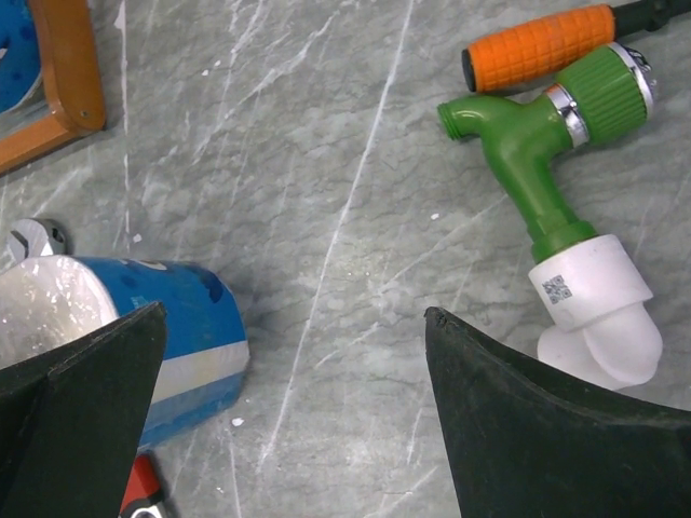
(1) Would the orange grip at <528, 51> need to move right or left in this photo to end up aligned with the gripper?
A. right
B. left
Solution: B. left
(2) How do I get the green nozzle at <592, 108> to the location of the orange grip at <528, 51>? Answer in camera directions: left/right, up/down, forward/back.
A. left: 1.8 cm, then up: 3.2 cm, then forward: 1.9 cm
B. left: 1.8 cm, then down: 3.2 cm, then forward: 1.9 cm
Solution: A. left: 1.8 cm, then up: 3.2 cm, then forward: 1.9 cm
